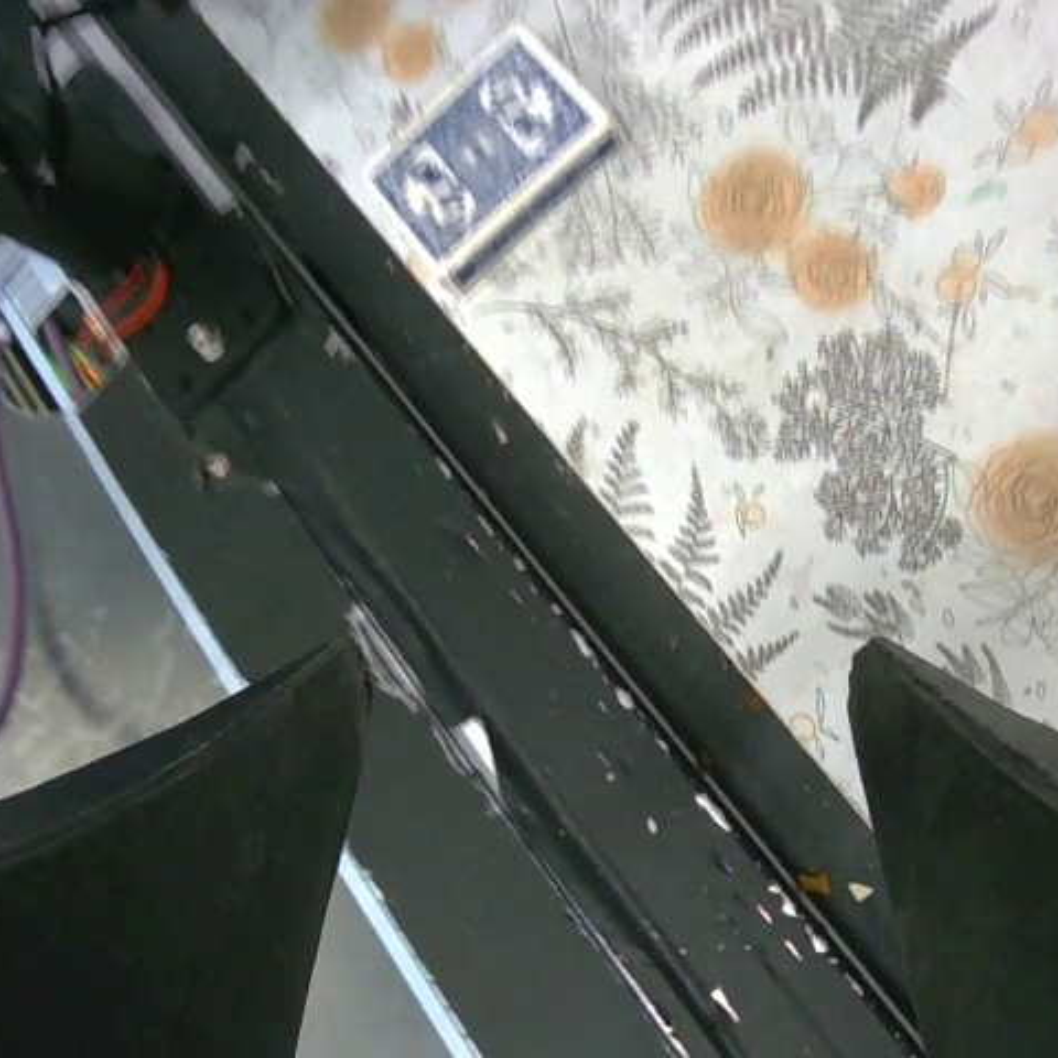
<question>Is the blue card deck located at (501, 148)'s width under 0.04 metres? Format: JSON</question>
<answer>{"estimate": false}</answer>
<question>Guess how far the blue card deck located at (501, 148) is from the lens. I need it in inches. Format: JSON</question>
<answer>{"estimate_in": 14.3}</answer>
